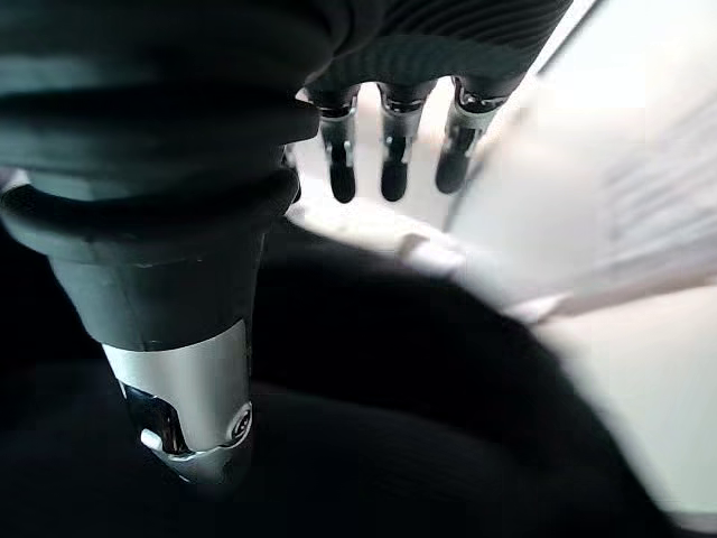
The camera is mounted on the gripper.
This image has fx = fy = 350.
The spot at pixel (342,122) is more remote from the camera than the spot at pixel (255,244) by 3 inches.
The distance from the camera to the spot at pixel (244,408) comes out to 3 inches.
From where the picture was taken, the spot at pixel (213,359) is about 3 inches away.
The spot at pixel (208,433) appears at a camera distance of 3 inches.
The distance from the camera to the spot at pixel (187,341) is 3 inches.
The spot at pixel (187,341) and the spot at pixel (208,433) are 1 inch apart.
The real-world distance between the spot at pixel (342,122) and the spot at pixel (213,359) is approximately 5 inches.
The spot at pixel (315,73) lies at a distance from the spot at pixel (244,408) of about 3 inches.
